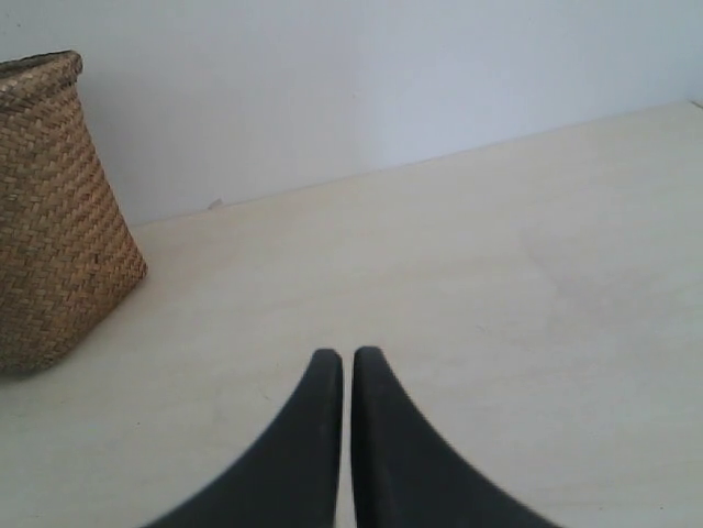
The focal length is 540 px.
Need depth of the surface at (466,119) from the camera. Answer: 0.678m
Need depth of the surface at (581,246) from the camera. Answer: 0.465m
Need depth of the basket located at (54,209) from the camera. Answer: 0.474m
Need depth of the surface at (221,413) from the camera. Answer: 0.394m
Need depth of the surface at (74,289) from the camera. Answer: 0.493m
